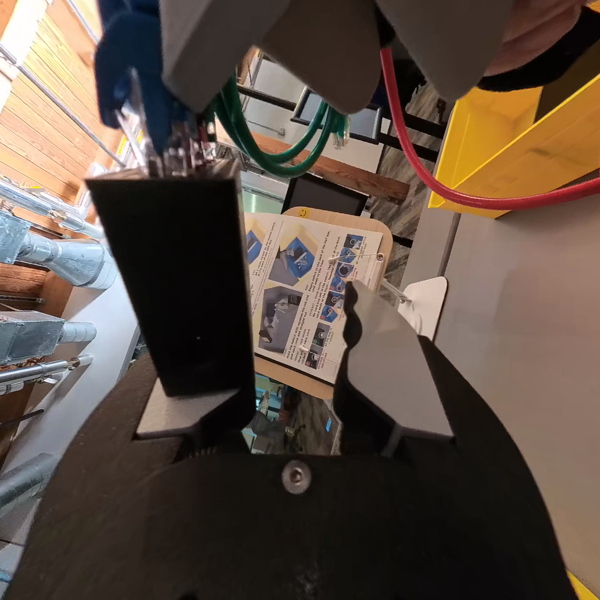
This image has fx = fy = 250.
I need the actual distance from the spot at <45, 455> to the spot at <160, 0>, not the on-screen one. Tell me briefly.
It comes to 12.6 feet.
Need depth of the spot at <44, 28> from the camera. Tell me briefly.
6.5 feet, roughly.
So which is further, the spot at <45, 455> or the spot at <219, 259>? Tell me briefly.
Looks like the spot at <45, 455>.
Can you tell me which is farther away, the spot at <160, 0> or the spot at <108, 142>? Tell me briefly.
the spot at <108, 142>
What's the distance from my viewpoint to the spot at <27, 411>? Tell me briefly.
The depth is 8.3 feet.
